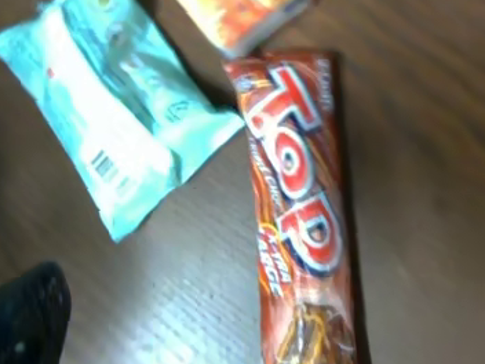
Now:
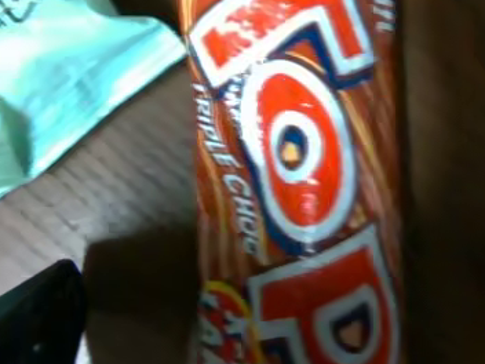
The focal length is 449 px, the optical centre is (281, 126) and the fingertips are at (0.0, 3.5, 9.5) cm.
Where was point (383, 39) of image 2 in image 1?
[326, 113]
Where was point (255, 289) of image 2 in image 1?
[278, 222]
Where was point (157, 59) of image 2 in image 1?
[232, 129]
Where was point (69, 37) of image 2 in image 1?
[198, 124]
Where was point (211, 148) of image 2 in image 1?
[257, 164]
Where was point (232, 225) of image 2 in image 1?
[269, 198]
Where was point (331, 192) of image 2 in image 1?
[303, 177]
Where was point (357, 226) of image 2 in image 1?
[315, 191]
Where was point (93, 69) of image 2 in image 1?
[207, 136]
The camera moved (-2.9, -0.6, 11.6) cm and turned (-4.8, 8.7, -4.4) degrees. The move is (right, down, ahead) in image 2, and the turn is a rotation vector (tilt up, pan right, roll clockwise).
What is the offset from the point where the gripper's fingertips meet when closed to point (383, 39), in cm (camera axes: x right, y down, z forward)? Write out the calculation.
Same point in image 1: (326, 113)
Lens distortion: small
Corrected for the turn = (326, 113) rotated by (4.8, -8.7, 4.4) degrees = (260, 76)
Parallax in x = 260 - 383 = -123 px
Pixels from centre = 260 - 281 = -21 px
Depth = (focal length · move right - pixels from centre · move ahead) / parallax = (449 · (-2.9) - (-21) · 11.6) / (-123) = (-1302.1 - (-243.6)) / (-123) = -1058.5 / (-123) = 8.6 cm
Right of the camera = (x - centre x) · depth / focal length = (383 - 281) · 8.6 / 449 = 2.0 cm
Down from the camera = (y - centre y) · depth / focal length = (39 - 126) · 8.6 / 449 = -1.7 cm
From the fingertips = (right, down, depth) - fingertips = (2.0, -1.7, 8.6) - (0.0, 3.5, 9.5) = (2.0, -5.2, -0.9) cm
Between the fingers? no
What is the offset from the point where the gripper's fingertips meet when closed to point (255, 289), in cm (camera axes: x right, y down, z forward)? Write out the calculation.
Same point in image 1: (278, 222)
Lens distortion: small
Corrected for the turn = (278, 222) rotated by (4.8, -8.7, 4.4) degrees = (204, 181)
Parallax in y = 181 - 289 = -108 px
Pixels from centre = 181 - 126 = 55 px
Depth = (focal length · move down - pixels from centre · move ahead) / parallax = (449 · (-0.6) - 55 · 11.6) / (-108) = (-269.4 - 638) / (-108) = -907.4 / (-108) = 8.4 cm
Right of the camera = (x - centre x) · depth / focal length = (255 - 281) · 8.4 / 449 = -0.5 cm
Down from the camera = (y - centre y) · depth / focal length = (289 - 126) · 8.4 / 449 = 3.0 cm
From the fingertips = (right, down, depth) - fingertips = (-0.5, 3.0, 8.4) - (0.0, 3.5, 9.5) = (-0.5, -0.5, -1.1) cm
Between the fingers? yes
